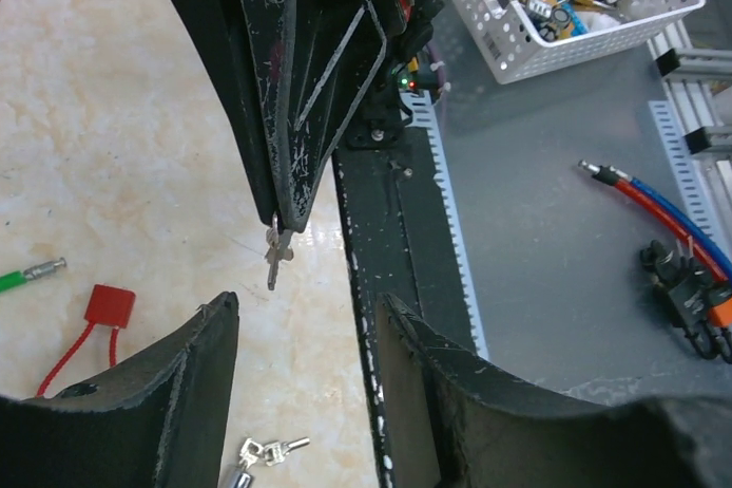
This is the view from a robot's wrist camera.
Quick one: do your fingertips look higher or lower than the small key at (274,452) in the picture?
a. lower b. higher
b
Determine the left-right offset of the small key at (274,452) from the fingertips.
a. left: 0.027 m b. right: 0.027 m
a
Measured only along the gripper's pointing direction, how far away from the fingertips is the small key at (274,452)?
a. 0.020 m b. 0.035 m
b
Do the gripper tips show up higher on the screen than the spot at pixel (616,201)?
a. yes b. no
b
